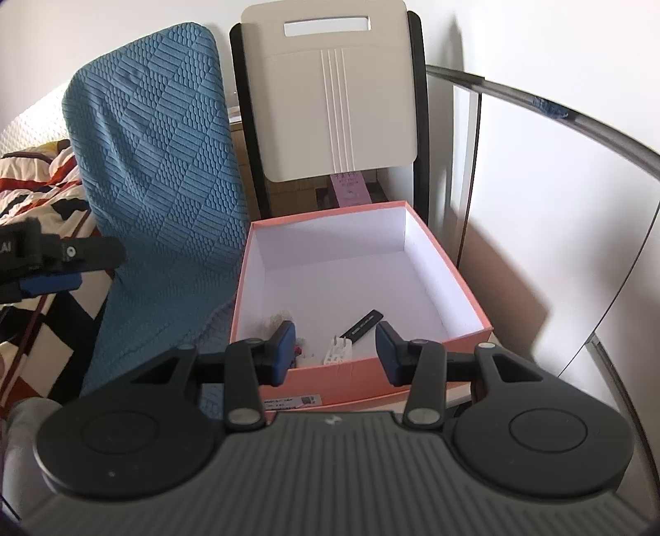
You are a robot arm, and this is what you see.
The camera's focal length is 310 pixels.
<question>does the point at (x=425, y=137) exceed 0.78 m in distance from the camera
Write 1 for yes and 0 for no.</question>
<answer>0</answer>
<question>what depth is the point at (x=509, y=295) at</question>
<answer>In camera coordinates, the point at (x=509, y=295) has a depth of 0.486 m.</answer>
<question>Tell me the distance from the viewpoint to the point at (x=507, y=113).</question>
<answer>The point at (x=507, y=113) appears at a camera distance of 0.388 m.</answer>
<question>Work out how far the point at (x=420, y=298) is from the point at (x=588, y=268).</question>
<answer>Taking depth into account, the point at (x=420, y=298) and the point at (x=588, y=268) are 0.293 m apart.</answer>
